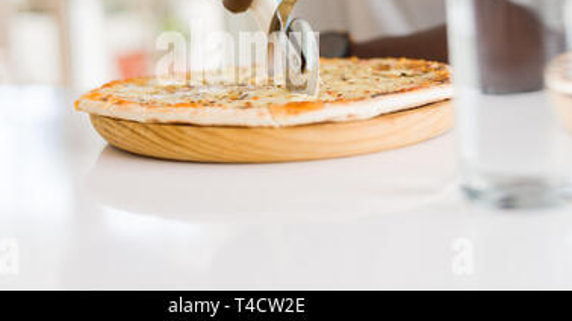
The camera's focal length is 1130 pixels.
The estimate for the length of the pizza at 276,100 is 11.2 inches.
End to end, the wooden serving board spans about 9.6 inches.
